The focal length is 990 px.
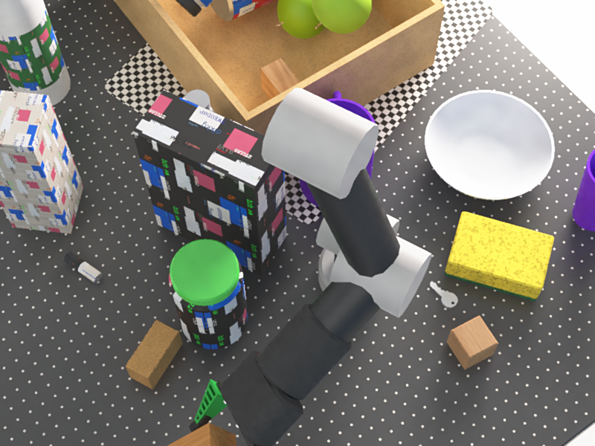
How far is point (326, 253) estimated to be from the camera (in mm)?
1172

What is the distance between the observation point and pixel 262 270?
1189 millimetres

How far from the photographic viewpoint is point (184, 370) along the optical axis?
1141mm

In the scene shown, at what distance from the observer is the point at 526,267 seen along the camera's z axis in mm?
1160

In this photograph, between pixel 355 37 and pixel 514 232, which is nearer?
pixel 514 232

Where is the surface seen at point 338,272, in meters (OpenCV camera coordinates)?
(0.037, 0.044, 0.880)

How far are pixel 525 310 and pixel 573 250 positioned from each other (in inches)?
4.10

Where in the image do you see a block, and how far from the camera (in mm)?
(471, 342), 1115 mm

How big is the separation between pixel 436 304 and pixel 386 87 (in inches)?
12.26

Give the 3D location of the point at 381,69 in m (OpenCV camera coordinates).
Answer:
(0.108, -0.197, 1.266)

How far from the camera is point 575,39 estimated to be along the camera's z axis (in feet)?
7.688

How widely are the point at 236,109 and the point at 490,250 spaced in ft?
1.128

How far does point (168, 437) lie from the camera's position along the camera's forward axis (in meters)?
1.105

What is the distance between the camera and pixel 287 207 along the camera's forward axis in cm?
124.1

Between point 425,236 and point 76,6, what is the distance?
597 millimetres

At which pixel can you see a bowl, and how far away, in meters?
(489, 145), 1.279 meters

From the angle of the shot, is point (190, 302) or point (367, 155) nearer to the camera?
point (367, 155)

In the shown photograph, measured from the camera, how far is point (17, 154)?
1065mm

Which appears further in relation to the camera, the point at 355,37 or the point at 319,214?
the point at 355,37
